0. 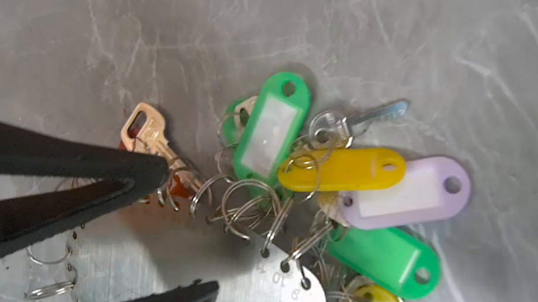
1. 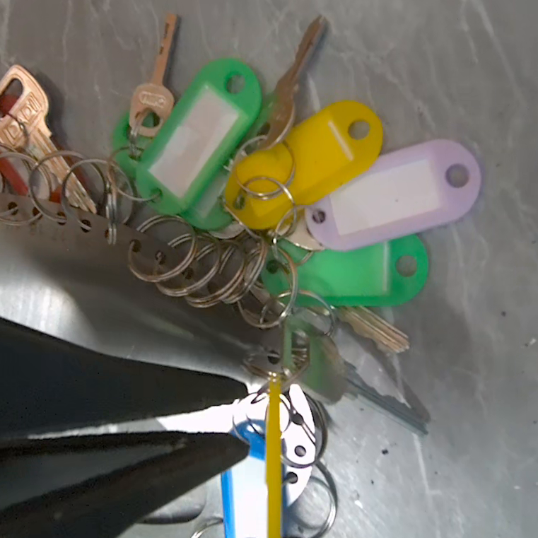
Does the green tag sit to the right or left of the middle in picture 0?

right

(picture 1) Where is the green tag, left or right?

left

